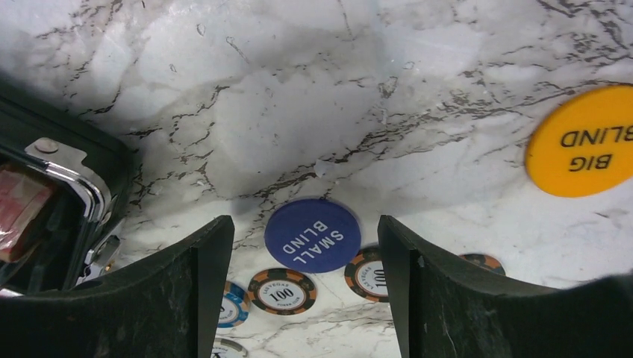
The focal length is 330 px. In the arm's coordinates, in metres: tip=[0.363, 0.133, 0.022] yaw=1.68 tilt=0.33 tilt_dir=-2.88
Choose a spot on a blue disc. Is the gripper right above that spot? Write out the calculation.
Blue disc: at (313, 230)
Where the gripper would land: (307, 215)
Error right in the picture ≈ 0.002 m
Error up in the picture ≈ -0.009 m
Picture right, in the arm's axes = (cos(yaw), sin(yaw)) = (cos(1.68), sin(1.68)) = (-0.109, 0.994)
Picture up, in the arm's axes = (-sin(yaw), cos(yaw)) = (-0.994, -0.109)
Move = error right * picture right + error up * picture up = 0.002 * (-0.109, 0.994) + (-0.009) * (-0.994, -0.109) = (0.009, 0.003) m
Target = tip + move = (0.363, 0.133) + (0.009, 0.003) = (0.372, 0.136) m
Distance to move = sqrt(0.009^2 + 0.003^2) = 0.009 m
Lined up (within 0.02 m)? 0.009 < 0.02, so yes
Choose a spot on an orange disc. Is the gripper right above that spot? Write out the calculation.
Orange disc: at (578, 154)
Where the gripper would land: (307, 215)
Error right in the picture ≈ 0.110 m
Error up in the picture ≈ 0.034 m
Picture right, in the arm's axes = (cos(yaw), sin(yaw)) = (cos(1.68), sin(1.68)) = (-0.109, 0.994)
Picture up, in the arm's axes = (-sin(yaw), cos(yaw)) = (-0.994, -0.109)
Move = error right * picture right + error up * picture up = 0.110 * (-0.109, 0.994) + 0.034 * (-0.994, -0.109) = (-0.046, 0.106) m
Target = tip + move = (0.363, 0.133) + (-0.046, 0.106) = (0.317, 0.239) m
Distance to move = sqrt((-0.046)^2 + 0.106^2) = 0.116 m
Lined up (within 0.02 m)? 0.116 >= 0.02, so no
